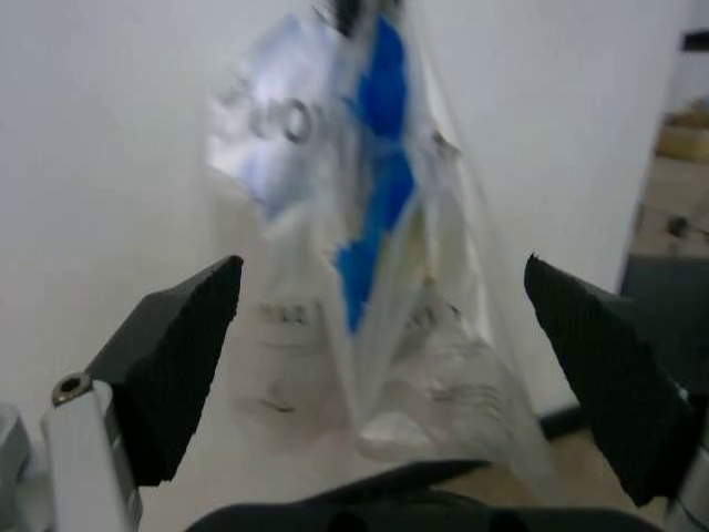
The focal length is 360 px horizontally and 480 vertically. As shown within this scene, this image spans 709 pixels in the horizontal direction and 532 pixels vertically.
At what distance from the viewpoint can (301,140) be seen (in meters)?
0.35

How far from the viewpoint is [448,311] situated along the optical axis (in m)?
0.39

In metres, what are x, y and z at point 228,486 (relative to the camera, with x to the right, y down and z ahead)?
(-0.173, 0.225, 0.495)

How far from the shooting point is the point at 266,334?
14.65 inches

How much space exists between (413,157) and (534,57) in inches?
8.57

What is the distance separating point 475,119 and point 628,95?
0.850ft

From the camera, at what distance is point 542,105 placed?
48.4 centimetres

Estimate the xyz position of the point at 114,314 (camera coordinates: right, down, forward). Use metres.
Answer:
(-0.263, 0.037, 0.391)

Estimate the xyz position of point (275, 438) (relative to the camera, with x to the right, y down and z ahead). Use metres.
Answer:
(-0.087, 0.141, 0.399)

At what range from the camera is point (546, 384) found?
0.63 metres

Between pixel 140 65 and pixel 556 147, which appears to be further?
pixel 556 147

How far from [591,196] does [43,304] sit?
72.3cm

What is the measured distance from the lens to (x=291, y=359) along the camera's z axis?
370 millimetres

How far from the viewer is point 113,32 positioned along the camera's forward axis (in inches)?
12.85

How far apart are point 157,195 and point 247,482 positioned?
315 millimetres

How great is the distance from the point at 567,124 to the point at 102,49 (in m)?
0.56

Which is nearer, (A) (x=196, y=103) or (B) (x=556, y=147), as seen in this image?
(A) (x=196, y=103)

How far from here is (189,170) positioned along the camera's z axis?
375 mm

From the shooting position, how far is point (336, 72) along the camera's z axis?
354 mm

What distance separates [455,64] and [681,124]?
0.42 m
